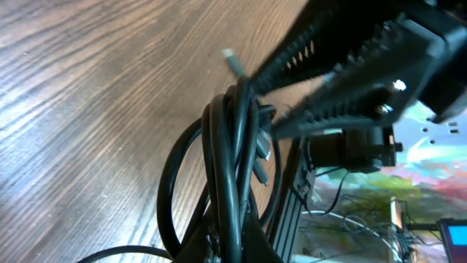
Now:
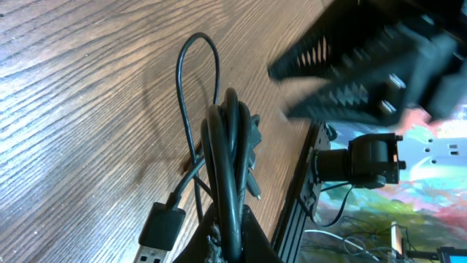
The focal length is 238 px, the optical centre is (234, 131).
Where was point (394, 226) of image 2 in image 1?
[393, 201]
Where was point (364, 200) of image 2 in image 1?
[363, 178]
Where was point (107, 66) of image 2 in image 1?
[54, 65]
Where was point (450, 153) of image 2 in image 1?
[450, 131]
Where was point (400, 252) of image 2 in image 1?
[400, 226]
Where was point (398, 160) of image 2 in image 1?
[394, 142]
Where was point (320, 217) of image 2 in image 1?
[320, 197]
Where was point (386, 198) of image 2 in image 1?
[385, 174]
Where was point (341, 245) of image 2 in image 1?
[342, 223]
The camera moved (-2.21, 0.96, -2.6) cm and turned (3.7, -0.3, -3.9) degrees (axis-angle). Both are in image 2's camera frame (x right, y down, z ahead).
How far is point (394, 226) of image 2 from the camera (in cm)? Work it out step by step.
In image 1: (393, 201)
Lens distortion: small
With the camera's turn undone = (393, 201) rotated by (-3.7, 0.3, 3.9) degrees = (393, 229)
Parallax in y = 229 - 226 = 3 px, too small to triangulate
Estimated depth ≈ 132.2 cm
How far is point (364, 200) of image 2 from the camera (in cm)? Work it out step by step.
In image 1: (363, 178)
Lens distortion: small
With the camera's turn undone = (363, 178) rotated by (-3.7, 0.3, 3.9) degrees = (363, 203)
Parallax in y = 203 - 200 = 3 px, too small to triangulate
Estimated depth ≈ 138.1 cm
